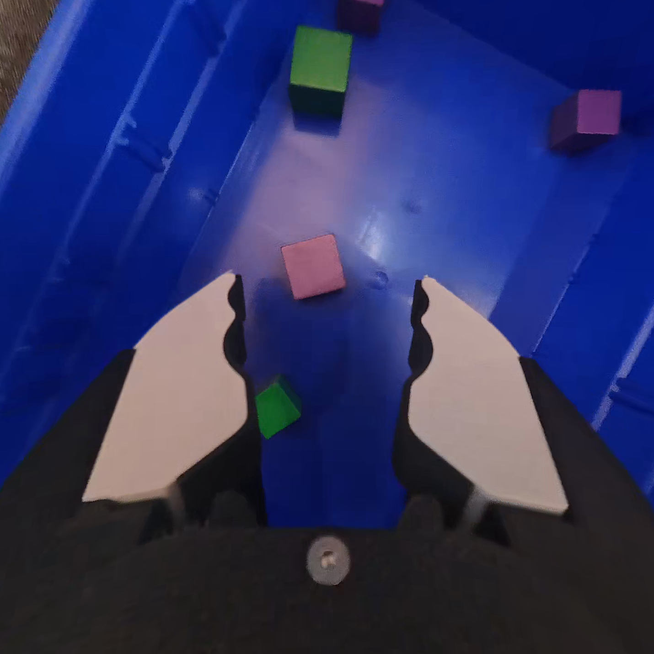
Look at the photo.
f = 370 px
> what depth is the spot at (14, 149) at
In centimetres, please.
8.3 cm
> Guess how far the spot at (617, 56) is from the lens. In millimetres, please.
153 mm
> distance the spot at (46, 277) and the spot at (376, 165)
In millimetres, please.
146 mm
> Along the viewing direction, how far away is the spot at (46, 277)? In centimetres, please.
10.9 cm
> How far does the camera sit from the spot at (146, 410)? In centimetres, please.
7.6 cm
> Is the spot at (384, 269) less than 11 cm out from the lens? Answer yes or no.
no
